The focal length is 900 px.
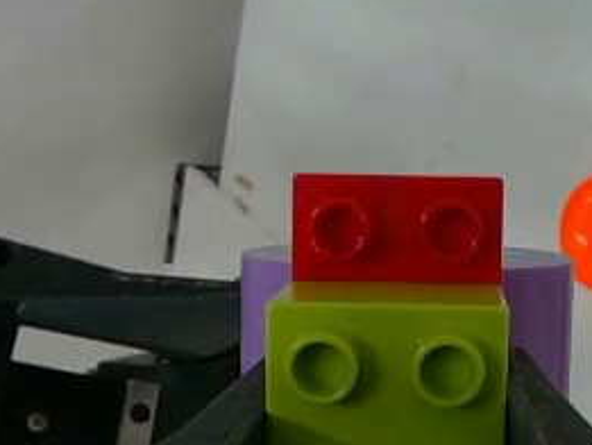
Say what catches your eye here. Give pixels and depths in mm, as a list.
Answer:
- lime brick [391, 382]: 116 mm
- red brick [395, 219]: 131 mm

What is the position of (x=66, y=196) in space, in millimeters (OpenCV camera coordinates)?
(-185, -21, 772)

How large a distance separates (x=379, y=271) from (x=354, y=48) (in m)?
0.43

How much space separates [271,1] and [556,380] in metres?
0.52

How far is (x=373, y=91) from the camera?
0.53m

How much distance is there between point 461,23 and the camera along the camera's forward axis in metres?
0.46

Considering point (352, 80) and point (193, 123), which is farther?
point (193, 123)

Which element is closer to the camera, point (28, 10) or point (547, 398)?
point (547, 398)

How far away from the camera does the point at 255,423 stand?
11.3cm

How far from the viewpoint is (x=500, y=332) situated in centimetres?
11.4

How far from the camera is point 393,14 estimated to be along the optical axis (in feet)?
1.69

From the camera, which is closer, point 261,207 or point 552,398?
point 552,398

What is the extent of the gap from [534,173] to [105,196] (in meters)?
0.46

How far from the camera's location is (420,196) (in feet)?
0.43

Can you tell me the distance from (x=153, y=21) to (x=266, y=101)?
5.80 inches

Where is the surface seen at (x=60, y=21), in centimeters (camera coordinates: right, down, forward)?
(-17.7, -15.2, 71.9)

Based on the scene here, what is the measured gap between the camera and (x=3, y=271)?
9.80 inches

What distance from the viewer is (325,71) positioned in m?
0.59
